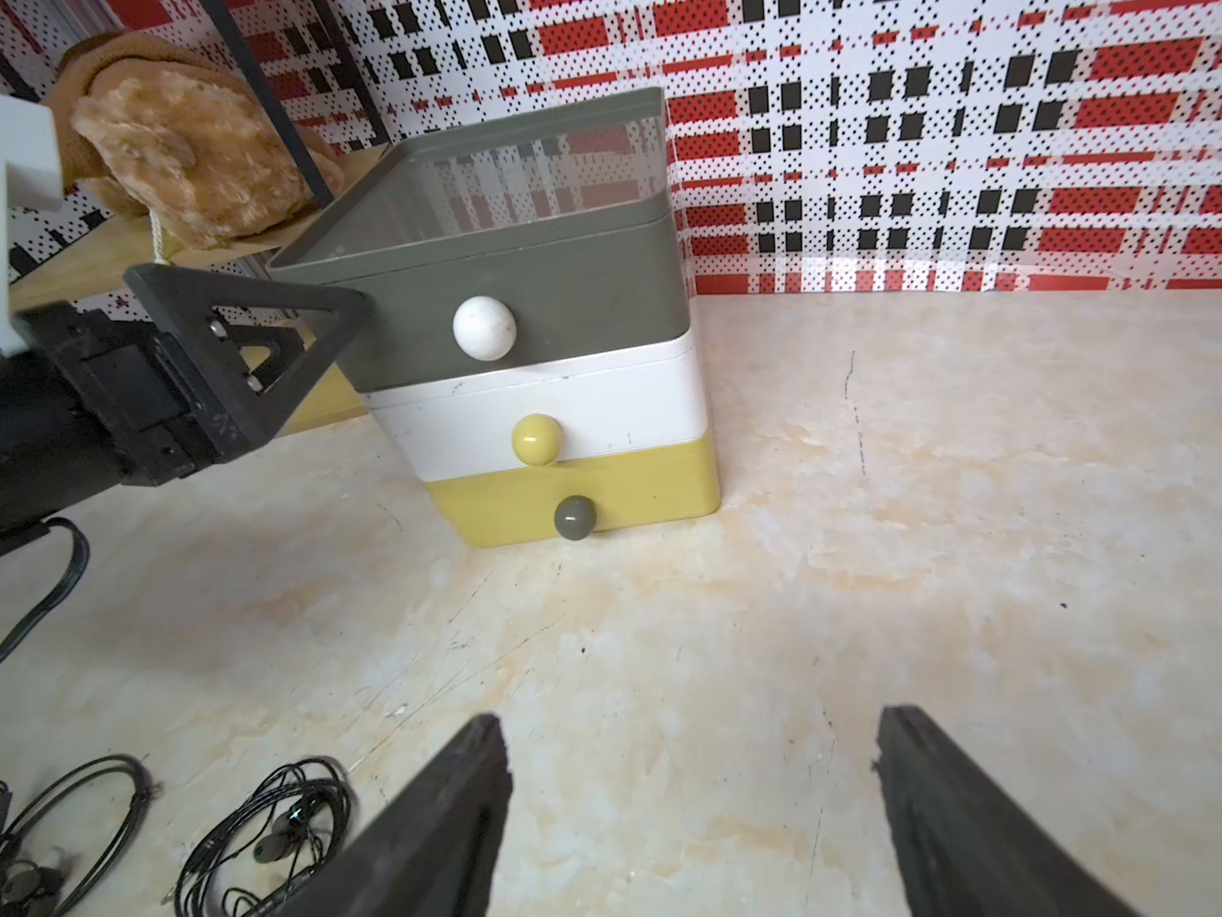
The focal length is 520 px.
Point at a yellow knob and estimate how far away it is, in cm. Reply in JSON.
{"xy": [538, 433], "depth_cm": 30.0}
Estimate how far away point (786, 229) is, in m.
0.574
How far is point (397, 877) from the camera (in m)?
0.065
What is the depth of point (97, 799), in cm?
31.5
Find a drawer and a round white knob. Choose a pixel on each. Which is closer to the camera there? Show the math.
Drawer: pixel (625, 400), depth ≈ 30.8 cm
Round white knob: pixel (480, 320), depth ≈ 25.0 cm
Compare the depths: 25.0 < 30.8
Answer: round white knob
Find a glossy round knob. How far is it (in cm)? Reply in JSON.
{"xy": [573, 513], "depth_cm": 34.8}
